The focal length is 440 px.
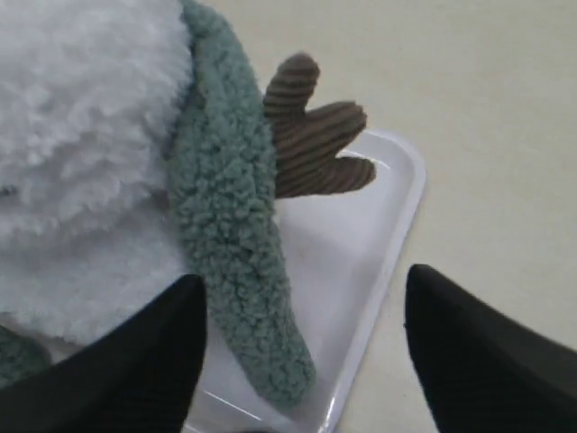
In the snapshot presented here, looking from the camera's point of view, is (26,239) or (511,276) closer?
(26,239)

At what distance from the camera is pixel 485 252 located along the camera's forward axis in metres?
0.247

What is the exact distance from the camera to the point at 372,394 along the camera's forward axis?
216 millimetres

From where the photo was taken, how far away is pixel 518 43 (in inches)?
12.72

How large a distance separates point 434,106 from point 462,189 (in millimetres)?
66

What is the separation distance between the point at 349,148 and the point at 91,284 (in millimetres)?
181

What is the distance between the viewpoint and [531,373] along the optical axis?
6.6cm

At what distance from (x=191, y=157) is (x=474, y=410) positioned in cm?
9.7

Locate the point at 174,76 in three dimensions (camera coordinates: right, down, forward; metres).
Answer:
(-0.033, -0.036, 0.130)

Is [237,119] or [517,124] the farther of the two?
[517,124]

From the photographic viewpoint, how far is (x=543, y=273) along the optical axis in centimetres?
23.8

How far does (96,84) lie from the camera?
0.370 ft

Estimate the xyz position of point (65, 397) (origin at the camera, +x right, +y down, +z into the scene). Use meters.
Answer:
(-0.030, 0.027, 0.062)

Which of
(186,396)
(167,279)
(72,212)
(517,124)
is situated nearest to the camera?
(186,396)

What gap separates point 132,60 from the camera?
118mm

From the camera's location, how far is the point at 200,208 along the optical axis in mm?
137

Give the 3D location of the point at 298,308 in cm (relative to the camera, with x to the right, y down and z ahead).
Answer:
(0.6, 5.9, 23.8)

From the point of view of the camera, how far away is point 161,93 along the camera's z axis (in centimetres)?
12.6

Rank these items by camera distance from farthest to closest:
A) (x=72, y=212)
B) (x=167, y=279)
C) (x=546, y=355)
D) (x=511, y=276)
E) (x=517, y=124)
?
(x=517, y=124) → (x=511, y=276) → (x=167, y=279) → (x=72, y=212) → (x=546, y=355)

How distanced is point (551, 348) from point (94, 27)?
0.393 feet

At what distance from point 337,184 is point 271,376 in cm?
8.0

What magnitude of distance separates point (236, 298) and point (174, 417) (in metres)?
0.058

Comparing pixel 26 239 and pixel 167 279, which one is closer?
pixel 26 239
